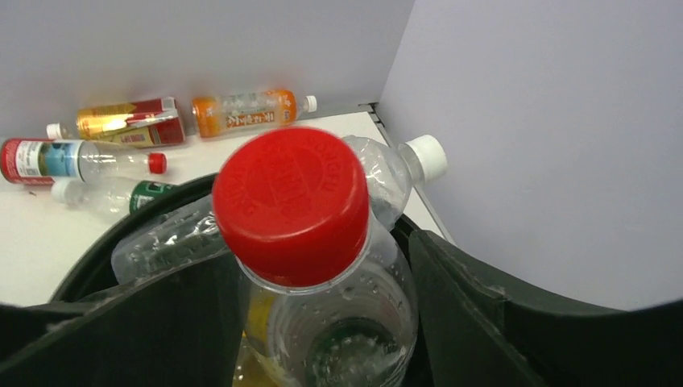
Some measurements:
**Question:** How far into the scene is the spot at (155, 97), counting from the camera?
(A) 0.26 metres
(B) 0.56 metres
**Answer:** B

**Question:** Is the spot at (232, 52) more than 1 metre from where the picture was taken?
(A) Yes
(B) No
**Answer:** B

**Question:** Is the spot at (486, 311) or is the spot at (91, 322) the farther one from the camera?
(A) the spot at (91, 322)
(B) the spot at (486, 311)
**Answer:** B

**Question:** In this picture, how far from the camera is the spot at (587, 73)?
(A) 0.69 metres
(B) 0.39 metres
**Answer:** B

**Question:** Is the spot at (526, 240) more than 1 metre from where the picture was taken?
(A) Yes
(B) No
**Answer:** B

